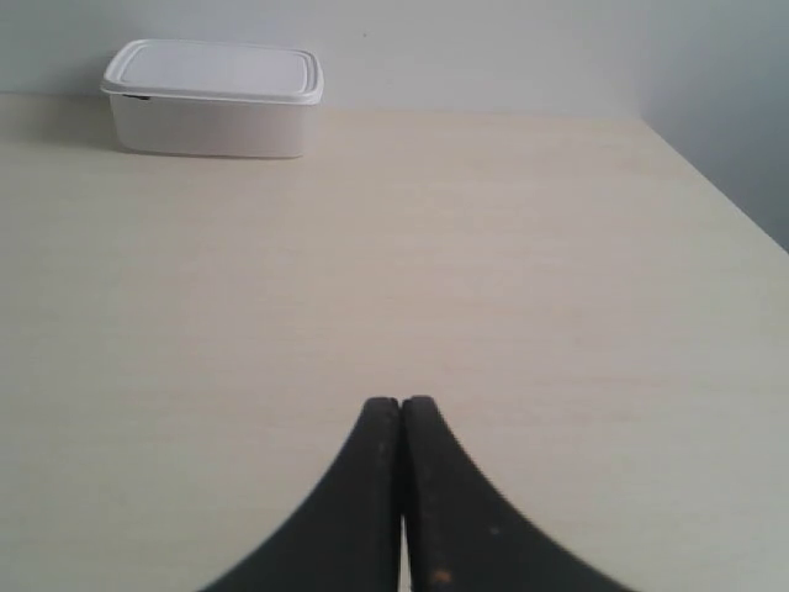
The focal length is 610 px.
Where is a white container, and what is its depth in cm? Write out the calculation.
Location: (188, 98)
Edges: (108, 93), (318, 104)
Apparent size = sqrt((318 - 108)**2 + (104 - 93)**2) = 210 px
True size ~ 17.2 cm
Depth = focal length * true size / apparent size = 610 * 17.2 / 210 = 50.0 cm
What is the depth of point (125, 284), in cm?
40.8
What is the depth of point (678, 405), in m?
0.373
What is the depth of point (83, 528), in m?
0.274
